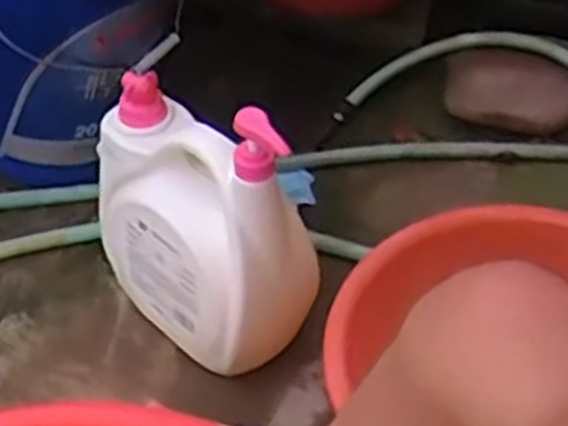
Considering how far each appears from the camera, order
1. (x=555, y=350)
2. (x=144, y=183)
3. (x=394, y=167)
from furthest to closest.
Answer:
1. (x=394, y=167)
2. (x=144, y=183)
3. (x=555, y=350)

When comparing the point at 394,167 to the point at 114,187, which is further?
the point at 394,167

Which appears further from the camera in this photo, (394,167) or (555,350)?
(394,167)

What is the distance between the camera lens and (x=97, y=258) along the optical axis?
1.040m

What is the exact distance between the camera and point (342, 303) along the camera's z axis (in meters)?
0.852

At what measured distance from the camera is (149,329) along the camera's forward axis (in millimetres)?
972

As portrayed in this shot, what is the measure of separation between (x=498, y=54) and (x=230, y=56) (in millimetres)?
380

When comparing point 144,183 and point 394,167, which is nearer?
point 144,183

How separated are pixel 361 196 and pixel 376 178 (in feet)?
0.098

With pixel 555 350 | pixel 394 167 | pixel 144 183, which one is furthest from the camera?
pixel 394 167

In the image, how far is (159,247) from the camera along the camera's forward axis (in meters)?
0.882

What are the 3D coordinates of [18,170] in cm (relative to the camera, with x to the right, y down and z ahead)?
(-33.1, -5.3, 110.4)

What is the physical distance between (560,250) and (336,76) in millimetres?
536

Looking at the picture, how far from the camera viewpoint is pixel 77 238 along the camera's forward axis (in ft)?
3.425

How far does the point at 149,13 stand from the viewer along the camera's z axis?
3.341 feet

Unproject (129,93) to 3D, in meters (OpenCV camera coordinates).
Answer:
(-0.150, -0.116, 0.870)

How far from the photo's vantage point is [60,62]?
0.963 meters

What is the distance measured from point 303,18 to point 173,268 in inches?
19.94

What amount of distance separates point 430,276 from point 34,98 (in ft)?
1.575

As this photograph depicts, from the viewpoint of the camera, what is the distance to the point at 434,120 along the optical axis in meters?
1.173

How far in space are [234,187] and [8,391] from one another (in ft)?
1.145

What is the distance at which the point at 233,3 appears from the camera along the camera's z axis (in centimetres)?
125.2

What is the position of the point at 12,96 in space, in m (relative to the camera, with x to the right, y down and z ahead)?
(-0.309, -0.133, 1.005)
